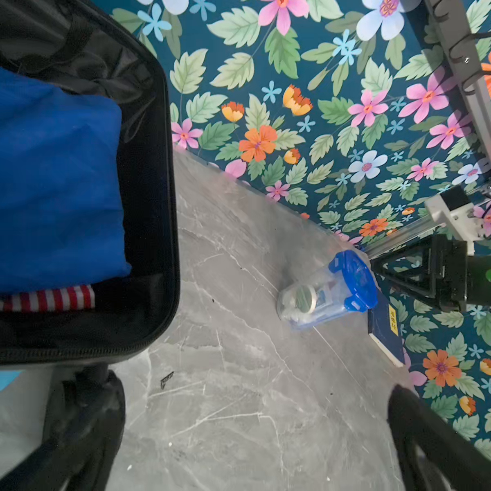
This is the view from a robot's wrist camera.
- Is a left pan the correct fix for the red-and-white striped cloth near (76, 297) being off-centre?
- Yes
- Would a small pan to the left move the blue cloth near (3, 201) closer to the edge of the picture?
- No
